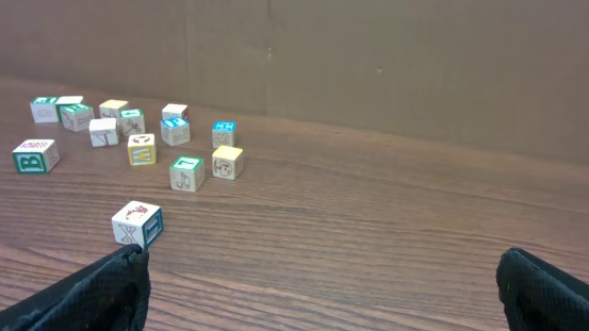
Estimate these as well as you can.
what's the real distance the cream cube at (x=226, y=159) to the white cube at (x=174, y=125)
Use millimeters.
123 millimeters
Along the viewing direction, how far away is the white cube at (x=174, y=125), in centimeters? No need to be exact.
50 centimeters
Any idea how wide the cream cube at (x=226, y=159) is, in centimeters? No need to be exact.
4 centimeters
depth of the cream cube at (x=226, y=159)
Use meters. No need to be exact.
0.43 meters
